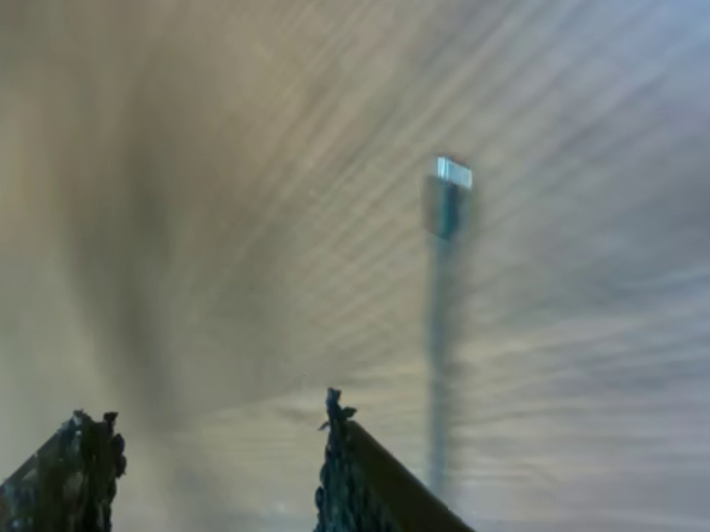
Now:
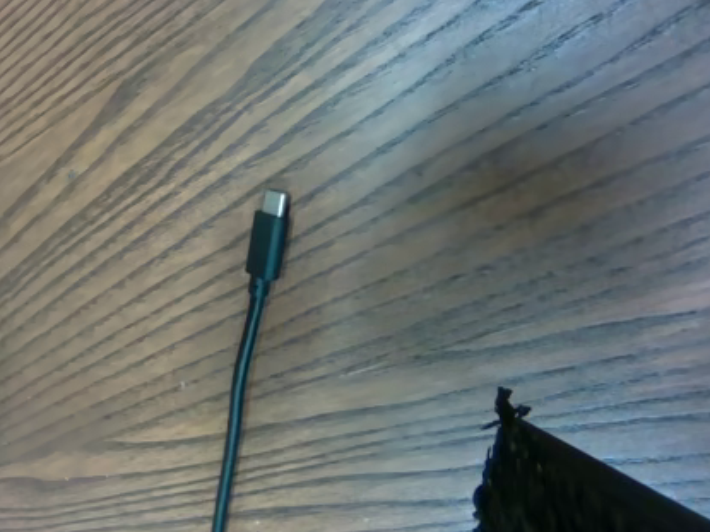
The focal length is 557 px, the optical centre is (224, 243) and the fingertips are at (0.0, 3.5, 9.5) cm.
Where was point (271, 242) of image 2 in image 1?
[441, 204]
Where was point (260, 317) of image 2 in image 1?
[445, 269]
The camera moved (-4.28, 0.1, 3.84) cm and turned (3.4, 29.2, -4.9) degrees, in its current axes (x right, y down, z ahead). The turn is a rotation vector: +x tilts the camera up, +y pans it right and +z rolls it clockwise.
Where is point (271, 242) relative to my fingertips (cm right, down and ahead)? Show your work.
In image 1: (441, 204)
Lens distortion: small
Without the rotation = (441, 204) rotated by (-3.4, -29.2, 4.9) degrees = (148, 245)
Shift in x = 148 - 271 = -123 px
Pixels from centre = 148 - 224 = -76 px
Depth = (focal length * move right - pixels from centre * move ahead) / shift = (557 * (-4.28) - (-76) * 3.84) / (-123) = (-2383.96 - (-291.84)) / (-123) = -2092.12 / (-123) = 17.0 cm
Right of the camera = (x - centre x) * depth / focal length = (271 - 224) * 17.0 / 557 = 1.4 cm
Down from the camera = (y - centre y) * depth / focal length = (242 - 243) * 17.0 / 557 = 0.0 cm
From the fingertips = (right, down, depth) - fingertips = (1.4, 0.0, 17.0) - (0.0, 3.5, 9.5) = (1.4, -3.5, 7.5) cm
Is that point where the fingertips would close? no
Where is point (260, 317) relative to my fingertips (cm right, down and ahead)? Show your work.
In image 1: (445, 269)
Lens distortion: small
Without the rotation = (445, 269) rotated by (-3.4, -29.2, 4.9) degrees = (146, 306)
Shift in x = 146 - 260 = -114 px
Pixels from centre = 146 - 224 = -78 px
Depth = (focal length * move right - pixels from centre * move ahead) / shift = (557 * (-4.28) - (-78) * 3.84) / (-114) = (-2383.96 - (-299.52)) / (-114) = -2084.44 / (-114) = 18.3 cm
Right of the camera = (x - centre x) * depth / focal length = (260 - 224) * 18.3 / 557 = 1.2 cm
Down from the camera = (y - centre y) * depth / focal length = (317 - 243) * 18.3 / 557 = 2.4 cm
From the fingertips = (right, down, depth) - fingertips = (1.2, 2.4, 18.3) - (0.0, 3.5, 9.5) = (1.2, -1.1, 8.8) cm
Is that point where the fingertips would close? no
